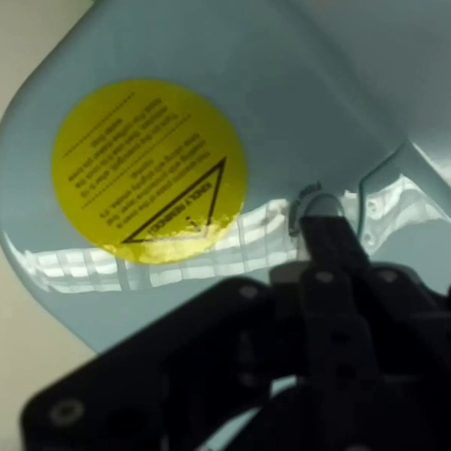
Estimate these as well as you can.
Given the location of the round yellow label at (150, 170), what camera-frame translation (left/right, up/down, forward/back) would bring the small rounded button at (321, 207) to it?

5.6 centimeters to the left; 1.2 centimeters up; 0.1 centimeters forward.

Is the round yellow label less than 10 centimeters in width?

Yep.

